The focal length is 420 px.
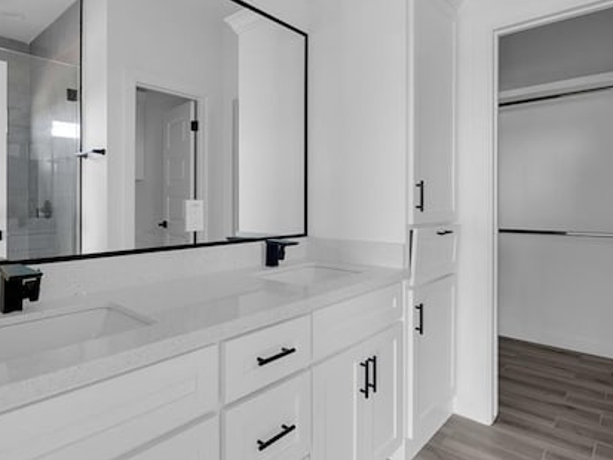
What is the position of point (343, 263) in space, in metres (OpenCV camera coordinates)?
(0.18, 0.16, 2.07)

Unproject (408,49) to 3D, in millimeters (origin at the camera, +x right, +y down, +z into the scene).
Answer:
(453, -805, 1826)

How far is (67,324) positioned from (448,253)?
1.82 metres

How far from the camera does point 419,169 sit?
1937 millimetres

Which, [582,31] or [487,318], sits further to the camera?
[582,31]

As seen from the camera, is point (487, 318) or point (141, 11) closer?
point (141, 11)

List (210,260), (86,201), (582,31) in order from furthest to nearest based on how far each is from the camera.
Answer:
(582,31) → (210,260) → (86,201)

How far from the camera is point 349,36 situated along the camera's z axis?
2.02 m

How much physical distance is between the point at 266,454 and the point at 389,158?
4.26 ft

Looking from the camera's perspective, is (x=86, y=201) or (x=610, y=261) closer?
(x=86, y=201)

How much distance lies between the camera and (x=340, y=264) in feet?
6.68

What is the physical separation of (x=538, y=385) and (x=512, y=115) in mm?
2145

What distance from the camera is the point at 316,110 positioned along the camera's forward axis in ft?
7.14

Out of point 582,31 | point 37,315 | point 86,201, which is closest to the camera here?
point 37,315

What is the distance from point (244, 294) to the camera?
1.37 meters

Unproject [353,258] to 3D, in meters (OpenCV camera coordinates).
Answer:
(0.23, 0.14, 2.05)

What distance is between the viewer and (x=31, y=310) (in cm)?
112

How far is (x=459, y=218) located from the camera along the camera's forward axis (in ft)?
7.86

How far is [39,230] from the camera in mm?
1228

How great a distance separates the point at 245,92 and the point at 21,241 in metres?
1.13

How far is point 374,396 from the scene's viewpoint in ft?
5.64

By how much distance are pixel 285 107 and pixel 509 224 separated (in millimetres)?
2497

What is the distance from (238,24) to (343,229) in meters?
1.08
